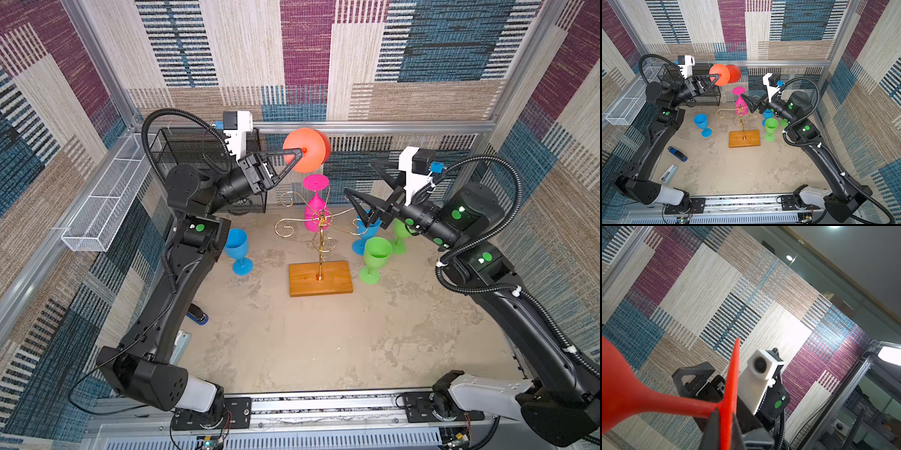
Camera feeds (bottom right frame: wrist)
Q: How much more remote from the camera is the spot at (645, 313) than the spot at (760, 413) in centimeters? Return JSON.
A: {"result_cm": 33.7}
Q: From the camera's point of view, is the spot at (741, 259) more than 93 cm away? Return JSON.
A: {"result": false}
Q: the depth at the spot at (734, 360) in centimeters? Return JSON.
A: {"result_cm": 12.9}
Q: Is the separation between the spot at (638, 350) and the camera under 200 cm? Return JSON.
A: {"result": true}
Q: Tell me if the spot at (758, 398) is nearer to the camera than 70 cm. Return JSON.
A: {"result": true}
